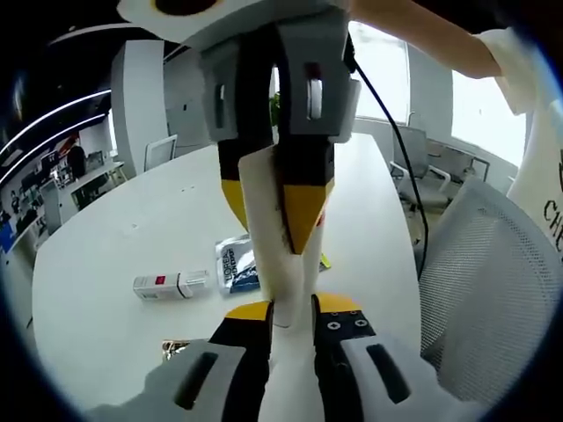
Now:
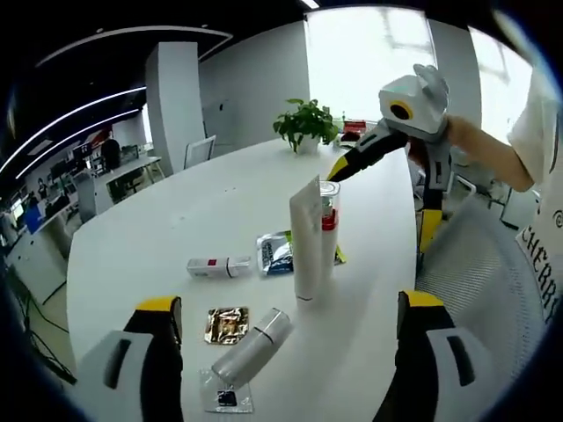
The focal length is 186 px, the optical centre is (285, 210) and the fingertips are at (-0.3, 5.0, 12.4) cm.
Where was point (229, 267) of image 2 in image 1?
[180, 286]
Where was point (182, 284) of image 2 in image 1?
[131, 309]
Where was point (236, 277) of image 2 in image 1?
[191, 298]
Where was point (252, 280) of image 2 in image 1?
[212, 300]
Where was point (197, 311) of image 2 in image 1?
[148, 346]
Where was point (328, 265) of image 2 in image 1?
[312, 272]
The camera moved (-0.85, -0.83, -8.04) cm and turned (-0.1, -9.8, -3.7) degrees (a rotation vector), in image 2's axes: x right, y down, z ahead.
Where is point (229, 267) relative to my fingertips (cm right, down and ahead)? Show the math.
Match in image 1: (180, 286)
Lens distortion: too large to triangulate
Estimated depth ≈ 29.6 cm
Right of the camera ≈ -9.6 cm
Down from the camera ≈ 9.8 cm
From the fingertips = (right, down, depth) - fingertips = (-9.6, 9.8, 29.6) - (-0.3, 5.0, 12.4) = (-9.3, 4.8, 17.2) cm
Would closing now pinch that exact spot? no
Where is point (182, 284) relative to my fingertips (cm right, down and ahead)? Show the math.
Match in image 1: (131, 309)
Lens distortion: too large to triangulate
Estimated depth ≈ 28.9 cm
Right of the camera ≈ -19.3 cm
Down from the camera ≈ 13.9 cm
From the fingertips = (right, down, depth) - fingertips = (-19.3, 13.9, 28.9) - (-0.3, 5.0, 12.4) = (-19.0, 8.9, 16.5) cm
Would closing now pinch that exact spot? no
